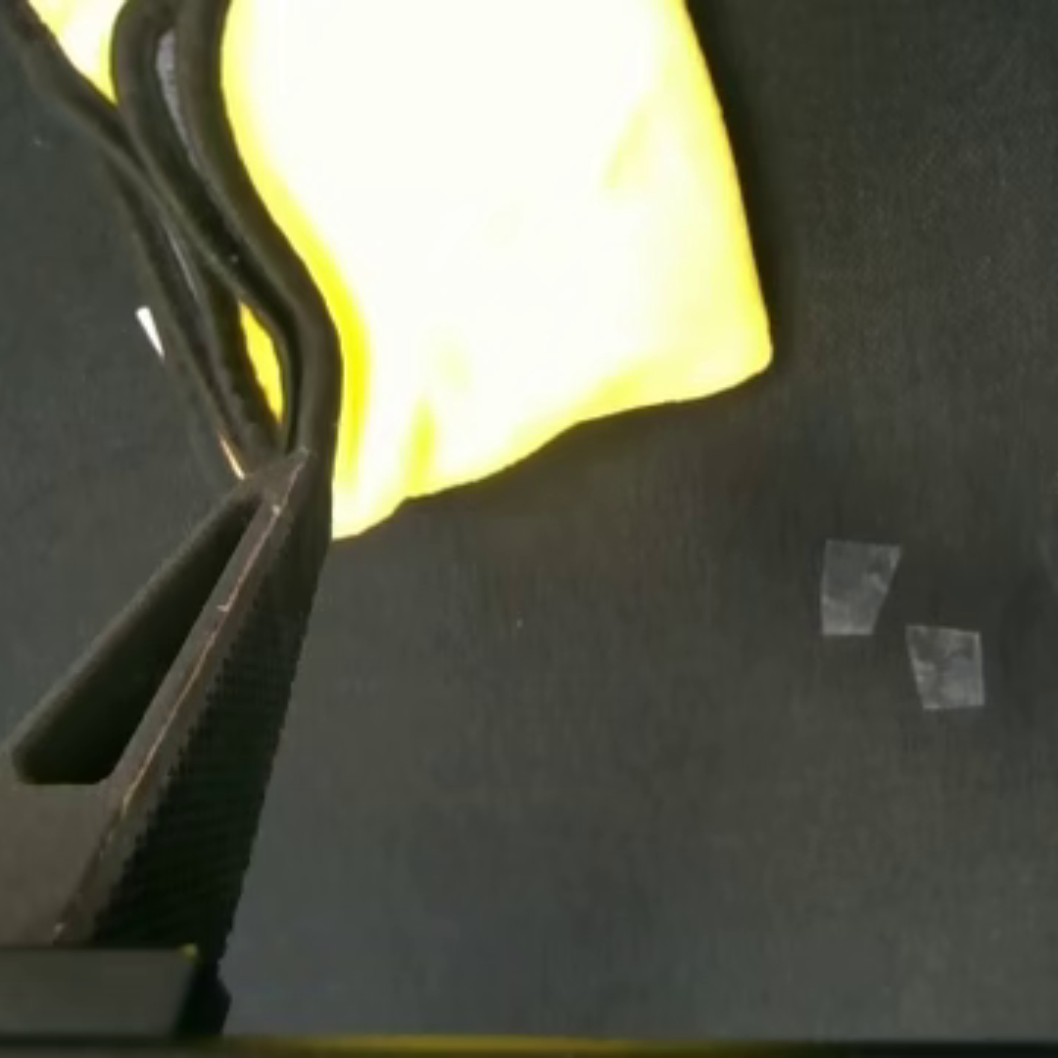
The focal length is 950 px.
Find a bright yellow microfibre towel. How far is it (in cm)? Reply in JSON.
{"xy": [483, 142], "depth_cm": 21.0}
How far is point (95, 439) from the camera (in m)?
0.291
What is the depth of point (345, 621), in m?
0.297
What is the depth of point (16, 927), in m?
0.063
